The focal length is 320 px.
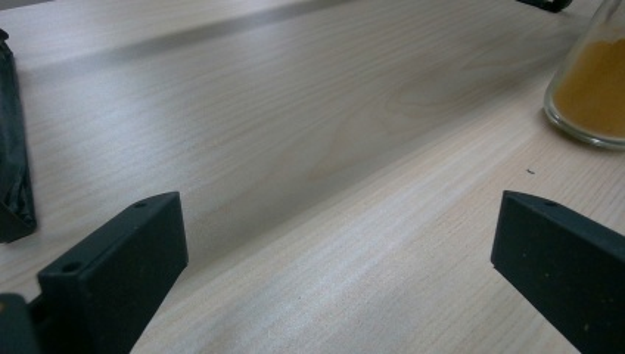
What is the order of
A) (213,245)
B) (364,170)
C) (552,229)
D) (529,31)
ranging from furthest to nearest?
1. (529,31)
2. (364,170)
3. (213,245)
4. (552,229)

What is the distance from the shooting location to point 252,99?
21.4 centimetres

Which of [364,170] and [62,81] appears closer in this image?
[364,170]

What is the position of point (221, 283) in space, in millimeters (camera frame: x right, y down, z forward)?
(-36, 42, 125)

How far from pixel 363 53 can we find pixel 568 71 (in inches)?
5.43

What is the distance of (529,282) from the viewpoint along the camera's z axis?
7.8 cm

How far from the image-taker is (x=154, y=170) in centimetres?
16.7

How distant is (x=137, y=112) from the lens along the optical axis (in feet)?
0.66

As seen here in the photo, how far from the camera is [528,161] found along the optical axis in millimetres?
178

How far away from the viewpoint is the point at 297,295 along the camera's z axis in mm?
123

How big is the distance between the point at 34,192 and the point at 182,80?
4.50 inches

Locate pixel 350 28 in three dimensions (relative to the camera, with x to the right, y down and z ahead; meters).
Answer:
(0.034, -0.137, 0.294)

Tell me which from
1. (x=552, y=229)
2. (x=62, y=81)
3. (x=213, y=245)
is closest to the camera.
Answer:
(x=552, y=229)

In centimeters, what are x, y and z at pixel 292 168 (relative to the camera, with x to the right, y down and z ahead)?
(-1.1, -0.5, 17.0)

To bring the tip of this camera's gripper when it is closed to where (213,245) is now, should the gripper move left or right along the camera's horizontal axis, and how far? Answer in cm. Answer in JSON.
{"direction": "left", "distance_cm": 5.2}

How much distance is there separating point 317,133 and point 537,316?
13.4 cm

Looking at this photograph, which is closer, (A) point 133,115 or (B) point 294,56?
(A) point 133,115

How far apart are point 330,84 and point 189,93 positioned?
0.10m

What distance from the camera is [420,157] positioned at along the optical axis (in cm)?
17.9

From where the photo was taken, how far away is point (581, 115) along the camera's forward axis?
17.8cm

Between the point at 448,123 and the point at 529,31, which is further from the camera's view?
the point at 529,31

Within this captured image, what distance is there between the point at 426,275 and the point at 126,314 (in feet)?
0.35

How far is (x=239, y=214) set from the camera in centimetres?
14.9

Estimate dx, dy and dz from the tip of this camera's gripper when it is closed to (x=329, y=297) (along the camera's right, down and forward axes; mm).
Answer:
(-3, 39, 9)

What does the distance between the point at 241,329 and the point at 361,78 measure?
18.5 cm

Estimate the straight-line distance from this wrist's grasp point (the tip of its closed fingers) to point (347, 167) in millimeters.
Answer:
60

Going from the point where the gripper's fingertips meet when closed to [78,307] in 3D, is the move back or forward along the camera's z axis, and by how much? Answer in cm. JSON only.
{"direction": "back", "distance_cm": 5.9}
